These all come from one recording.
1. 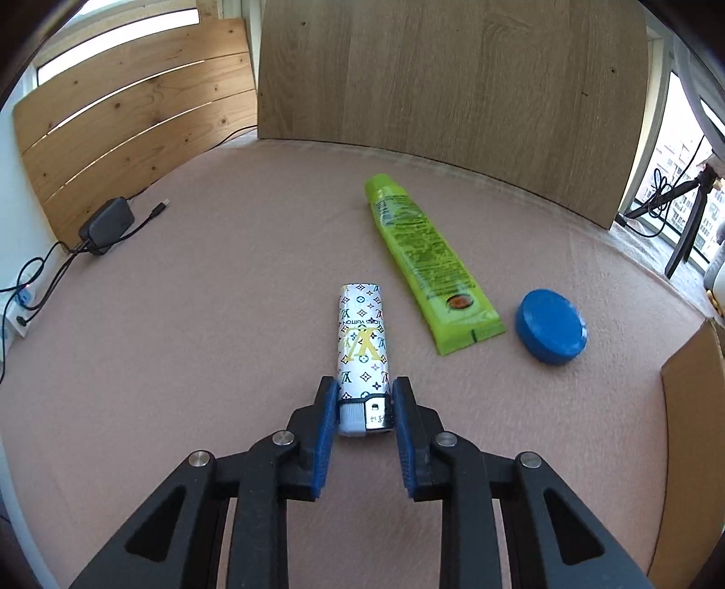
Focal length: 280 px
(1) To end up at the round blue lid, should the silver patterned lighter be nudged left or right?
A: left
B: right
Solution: B
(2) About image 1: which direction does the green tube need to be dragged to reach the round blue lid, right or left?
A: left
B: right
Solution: B
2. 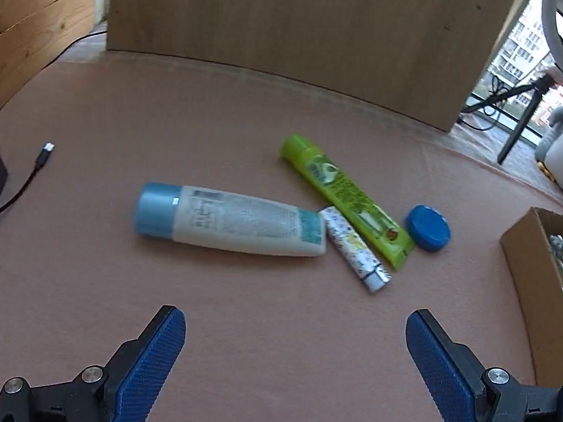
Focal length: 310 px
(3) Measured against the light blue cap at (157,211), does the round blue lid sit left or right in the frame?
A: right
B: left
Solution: A
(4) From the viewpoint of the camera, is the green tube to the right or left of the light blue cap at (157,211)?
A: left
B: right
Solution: B
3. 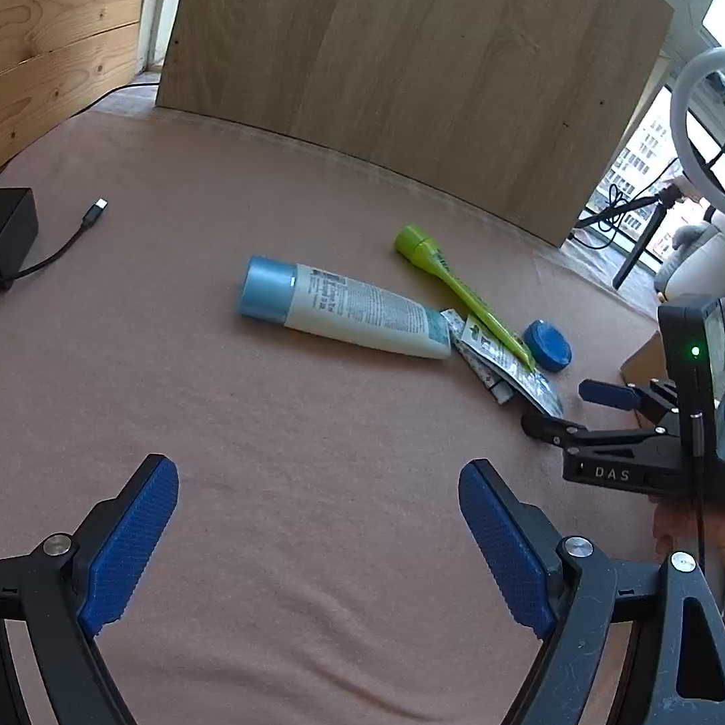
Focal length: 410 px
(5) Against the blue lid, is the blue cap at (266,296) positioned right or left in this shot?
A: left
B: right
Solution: A
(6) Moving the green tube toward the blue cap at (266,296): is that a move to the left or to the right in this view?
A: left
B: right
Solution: A
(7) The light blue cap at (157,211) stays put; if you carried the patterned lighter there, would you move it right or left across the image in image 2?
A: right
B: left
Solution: B
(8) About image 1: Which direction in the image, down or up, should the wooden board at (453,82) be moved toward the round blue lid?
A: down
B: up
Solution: A
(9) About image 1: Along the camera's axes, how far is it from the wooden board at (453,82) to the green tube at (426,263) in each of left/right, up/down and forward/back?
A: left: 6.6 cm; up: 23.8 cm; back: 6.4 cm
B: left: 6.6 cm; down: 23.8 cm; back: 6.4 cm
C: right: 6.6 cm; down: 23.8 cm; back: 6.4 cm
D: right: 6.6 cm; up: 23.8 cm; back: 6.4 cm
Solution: B
